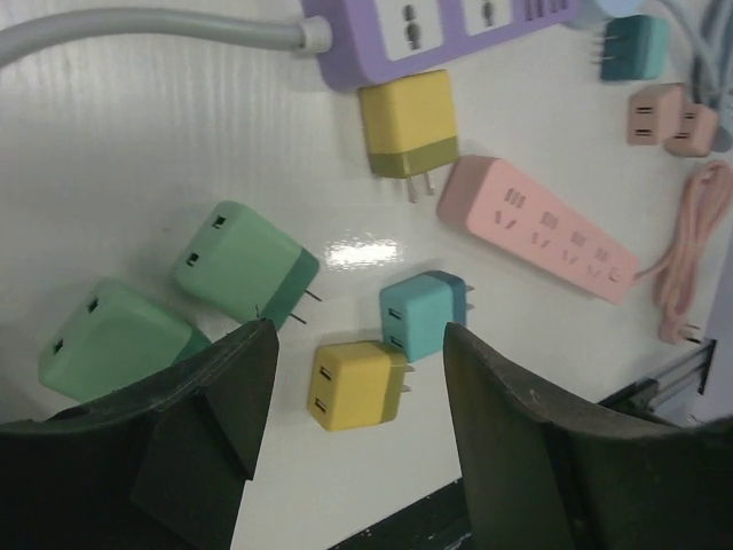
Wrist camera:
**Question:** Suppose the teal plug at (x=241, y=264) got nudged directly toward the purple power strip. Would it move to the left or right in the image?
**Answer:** right

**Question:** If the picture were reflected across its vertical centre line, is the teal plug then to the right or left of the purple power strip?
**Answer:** right

